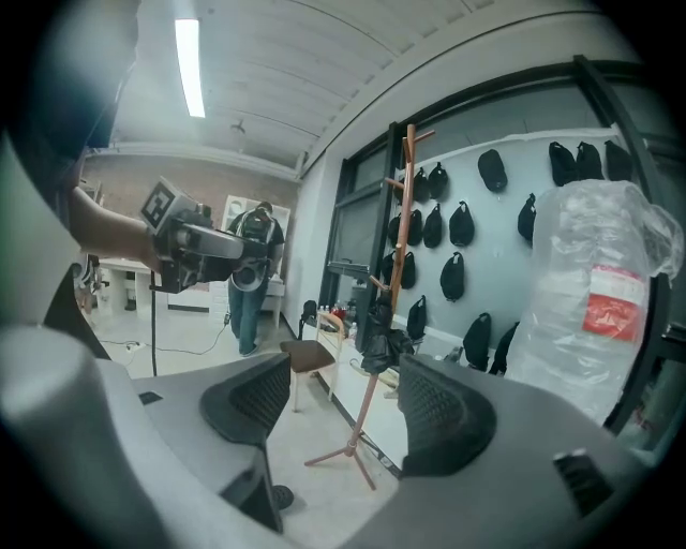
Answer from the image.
What distance is the spot at <306, 190> from the camera at, in m?
=> 2.44 m
Would the spot at <349, 396> be farther from the viewpoint than the spot at <255, 341>?
=> no
Say the depth of the spot at <256, 403>. Give it in m.
=> 0.06 m
What's the depth of the spot at <326, 303> in this frame, in m?
=> 2.15 m
Between the spot at <402, 256> and the spot at <256, 403>, what's the distance, in m?
=> 0.54 m
Of the spot at <319, 164> and the spot at <402, 256>, is the latter farther from the camera?
=> no
